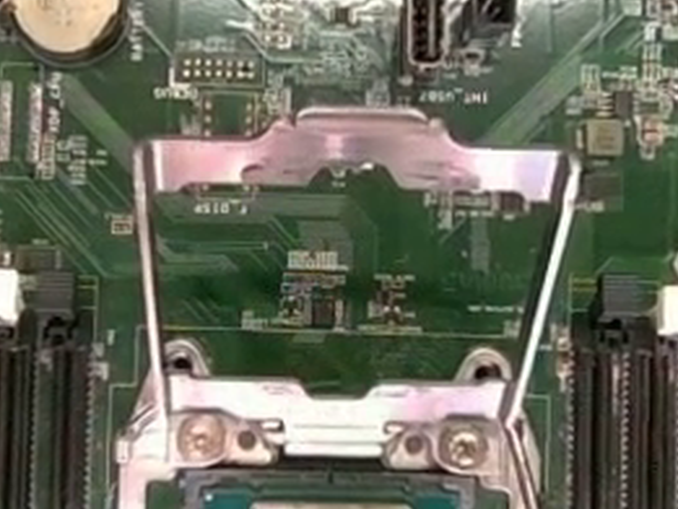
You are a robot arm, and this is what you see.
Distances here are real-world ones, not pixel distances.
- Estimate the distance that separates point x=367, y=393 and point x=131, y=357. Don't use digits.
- Forty-three millimetres
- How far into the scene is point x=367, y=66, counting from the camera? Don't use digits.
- One hundred ninety-two millimetres
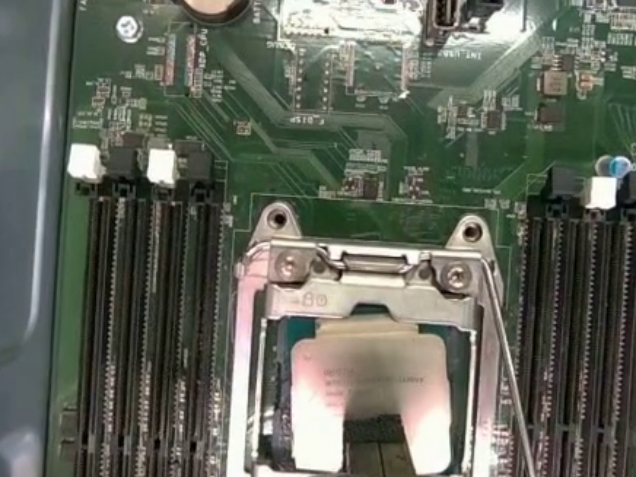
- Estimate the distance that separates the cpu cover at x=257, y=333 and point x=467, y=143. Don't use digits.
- Eighty-one millimetres
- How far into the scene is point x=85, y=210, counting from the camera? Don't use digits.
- One hundred sixty-six millimetres
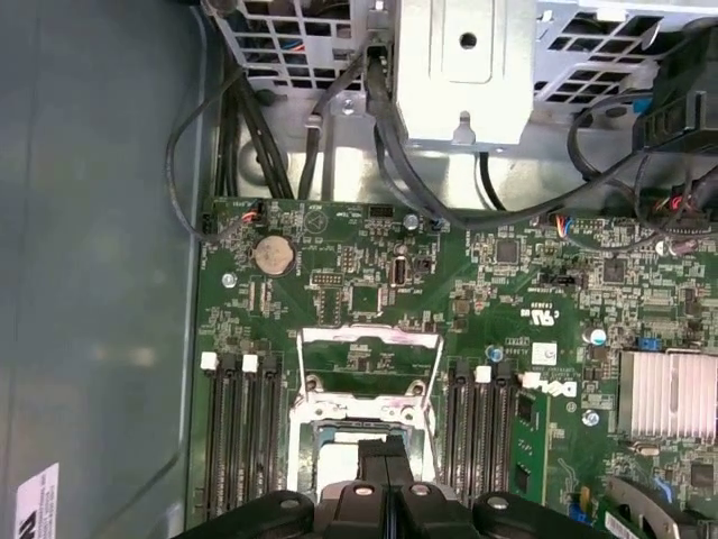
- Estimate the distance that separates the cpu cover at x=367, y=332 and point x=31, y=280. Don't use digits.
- One hundred forty-seven millimetres
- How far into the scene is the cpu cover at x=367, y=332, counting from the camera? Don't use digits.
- Two hundred twenty-eight millimetres
